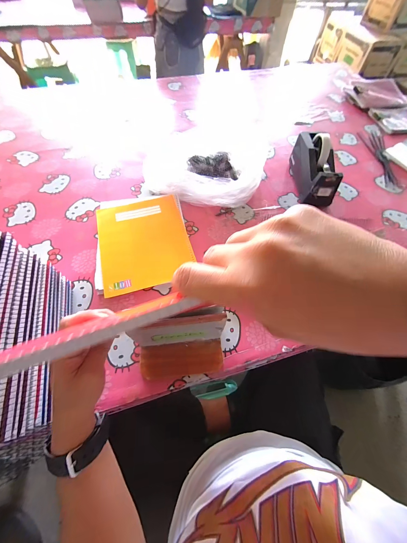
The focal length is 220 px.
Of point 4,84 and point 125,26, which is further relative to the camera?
point 4,84

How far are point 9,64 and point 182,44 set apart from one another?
1335 millimetres

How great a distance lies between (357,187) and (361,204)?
0.079 meters

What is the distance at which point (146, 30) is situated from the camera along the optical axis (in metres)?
1.415

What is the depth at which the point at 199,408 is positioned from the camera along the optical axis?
52.1 centimetres

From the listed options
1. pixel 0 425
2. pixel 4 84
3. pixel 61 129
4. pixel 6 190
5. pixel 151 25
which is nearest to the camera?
pixel 0 425

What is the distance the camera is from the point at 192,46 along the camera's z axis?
1378mm

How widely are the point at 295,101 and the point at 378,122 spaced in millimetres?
572

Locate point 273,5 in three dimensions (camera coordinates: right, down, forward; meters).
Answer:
(0.486, -1.832, 1.492)

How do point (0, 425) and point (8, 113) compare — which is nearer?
point (0, 425)

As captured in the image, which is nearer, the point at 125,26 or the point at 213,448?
the point at 213,448

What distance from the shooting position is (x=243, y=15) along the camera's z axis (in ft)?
4.805

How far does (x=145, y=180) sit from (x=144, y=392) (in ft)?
1.725

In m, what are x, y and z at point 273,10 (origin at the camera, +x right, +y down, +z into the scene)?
(0.488, -1.824, 1.513)

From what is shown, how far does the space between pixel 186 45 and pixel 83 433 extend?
194.0 cm

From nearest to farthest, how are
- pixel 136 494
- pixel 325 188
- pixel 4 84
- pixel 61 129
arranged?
1. pixel 136 494
2. pixel 325 188
3. pixel 61 129
4. pixel 4 84

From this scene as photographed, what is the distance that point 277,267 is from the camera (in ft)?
0.313

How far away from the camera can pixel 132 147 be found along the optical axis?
2.259 ft

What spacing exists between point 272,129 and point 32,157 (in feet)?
2.629

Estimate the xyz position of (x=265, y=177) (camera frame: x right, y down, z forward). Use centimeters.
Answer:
(18.5, -28.1, 64.3)

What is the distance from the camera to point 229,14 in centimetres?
145.4

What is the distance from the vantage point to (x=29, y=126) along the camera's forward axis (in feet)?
2.456

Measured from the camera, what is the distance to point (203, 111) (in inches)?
32.63
